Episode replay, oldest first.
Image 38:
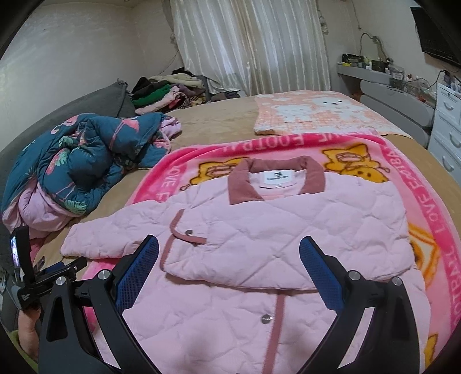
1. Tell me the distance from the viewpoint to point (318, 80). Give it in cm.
199.1
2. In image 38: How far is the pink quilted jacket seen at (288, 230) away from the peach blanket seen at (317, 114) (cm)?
77.9
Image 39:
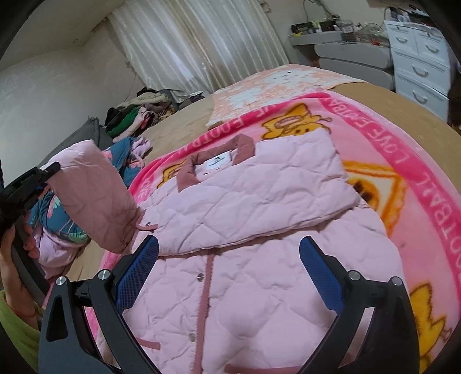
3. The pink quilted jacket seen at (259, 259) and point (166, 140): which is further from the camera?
point (166, 140)
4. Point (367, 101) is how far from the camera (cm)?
39.7
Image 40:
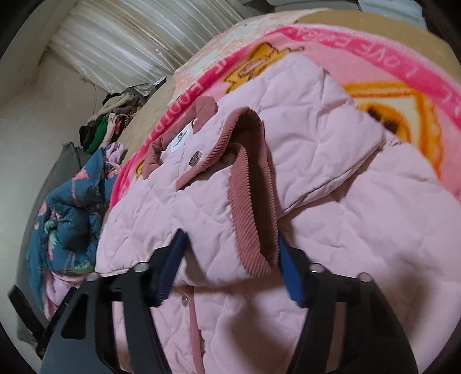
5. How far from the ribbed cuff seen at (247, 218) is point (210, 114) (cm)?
24.6
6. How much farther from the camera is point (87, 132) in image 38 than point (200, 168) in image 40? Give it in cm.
42.0
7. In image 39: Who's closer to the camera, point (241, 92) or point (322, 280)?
point (322, 280)
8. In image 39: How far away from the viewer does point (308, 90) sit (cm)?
61.6
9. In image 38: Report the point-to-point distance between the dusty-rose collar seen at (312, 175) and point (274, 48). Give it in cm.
244.7
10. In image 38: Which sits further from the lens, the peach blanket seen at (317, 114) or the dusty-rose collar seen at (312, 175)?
peach blanket
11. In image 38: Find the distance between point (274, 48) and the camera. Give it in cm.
181.1
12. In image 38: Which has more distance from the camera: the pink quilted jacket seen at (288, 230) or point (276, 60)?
point (276, 60)
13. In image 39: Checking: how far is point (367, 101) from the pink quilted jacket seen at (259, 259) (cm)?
59.4
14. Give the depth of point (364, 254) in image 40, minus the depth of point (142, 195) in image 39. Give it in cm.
-53.2
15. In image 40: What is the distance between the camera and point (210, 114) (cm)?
28.8
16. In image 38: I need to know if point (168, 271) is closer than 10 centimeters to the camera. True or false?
False
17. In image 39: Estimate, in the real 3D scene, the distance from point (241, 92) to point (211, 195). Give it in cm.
97.4
